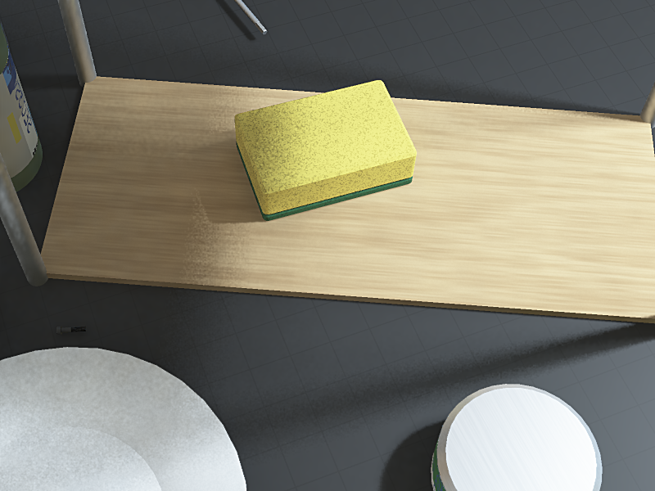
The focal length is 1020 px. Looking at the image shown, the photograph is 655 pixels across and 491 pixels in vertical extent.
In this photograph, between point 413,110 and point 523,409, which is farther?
point 413,110

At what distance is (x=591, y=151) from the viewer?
0.67 metres

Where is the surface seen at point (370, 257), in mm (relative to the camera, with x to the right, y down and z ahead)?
(26, 7, 619)

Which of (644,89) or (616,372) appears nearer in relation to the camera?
(616,372)

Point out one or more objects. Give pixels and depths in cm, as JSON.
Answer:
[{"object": "sponge", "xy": [324, 149], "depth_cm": 62.2}]

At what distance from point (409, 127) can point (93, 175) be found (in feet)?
0.68

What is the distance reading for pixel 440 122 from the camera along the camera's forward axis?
677 millimetres

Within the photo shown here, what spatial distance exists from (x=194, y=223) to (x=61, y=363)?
12.0cm

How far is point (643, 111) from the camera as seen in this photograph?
0.68 m

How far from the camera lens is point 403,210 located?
2.092ft

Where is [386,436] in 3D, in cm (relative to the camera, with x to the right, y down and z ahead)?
(3.3, 10.5, 56.3)

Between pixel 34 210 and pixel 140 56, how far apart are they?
0.461 feet

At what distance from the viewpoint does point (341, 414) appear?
22.41 inches

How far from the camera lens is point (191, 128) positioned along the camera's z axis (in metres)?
0.67

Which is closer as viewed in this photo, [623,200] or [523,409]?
[523,409]

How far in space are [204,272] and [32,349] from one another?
0.11 m

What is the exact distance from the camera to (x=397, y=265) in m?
0.62

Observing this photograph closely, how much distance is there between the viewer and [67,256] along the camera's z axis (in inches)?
24.12
